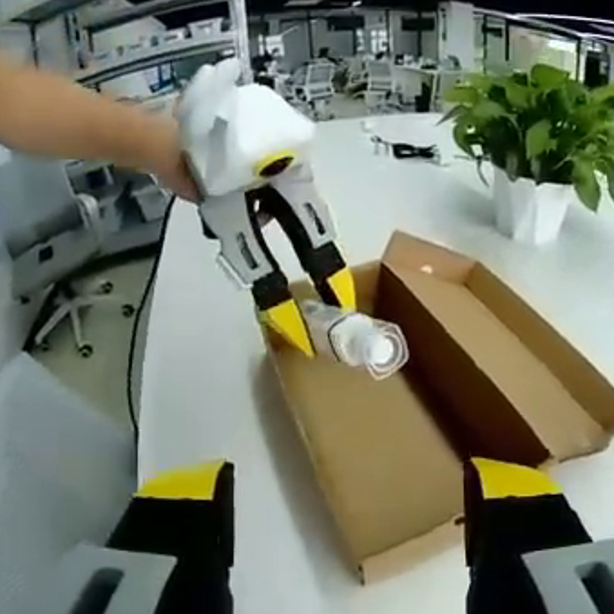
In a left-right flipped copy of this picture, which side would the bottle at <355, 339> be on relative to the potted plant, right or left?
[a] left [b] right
[b] right
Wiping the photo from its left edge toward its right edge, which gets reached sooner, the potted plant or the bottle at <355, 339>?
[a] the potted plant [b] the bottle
[b] the bottle
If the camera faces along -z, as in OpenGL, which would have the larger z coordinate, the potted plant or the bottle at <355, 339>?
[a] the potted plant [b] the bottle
[b] the bottle
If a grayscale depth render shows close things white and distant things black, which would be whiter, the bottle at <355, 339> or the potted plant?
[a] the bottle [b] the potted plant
[a] the bottle
